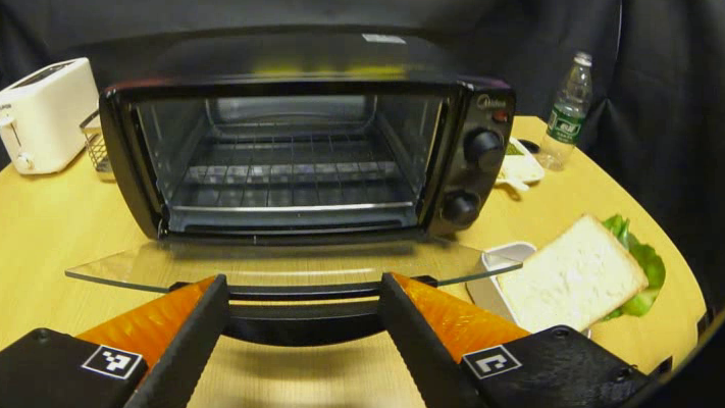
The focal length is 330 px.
- Depth to point 501,109, please. In inches, please. Round it.
= 9
- Depth to point 159,338, please. In inches, please. Round it.
= 3
- Depth to point 417,310, please. In inches, please. Round it.
= 5
- Depth to point 136,328, please. In inches, please. Round it.
= 3
- Depth to point 510,349, please. In inches, please. Round it.
= 3
- Depth to point 95,332, please. In inches, please. Round it.
= 3
- From the camera, how far is point 238,320? In inches, please. Round it.
= 5
- What distance is there between point 159,338 and point 95,332? In inches, please. Round it.
= 1
